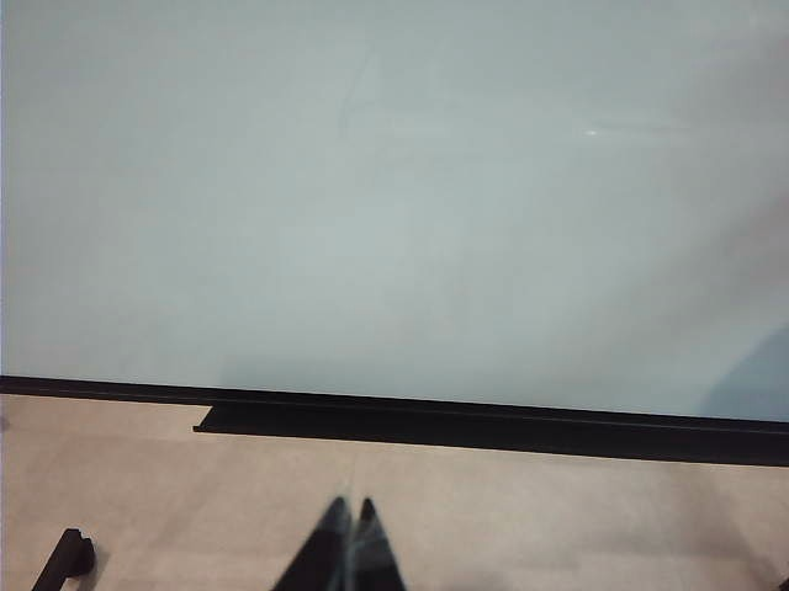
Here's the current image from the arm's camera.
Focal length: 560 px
Q: What direction, left or right, puts the gripper in line with the whiteboard seen at (499, 202)?
A: right
Q: In the direction the gripper is pointing, how far off is the whiteboard seen at (499, 202) (centimeters)? Roughly is fine.
A: 38 cm
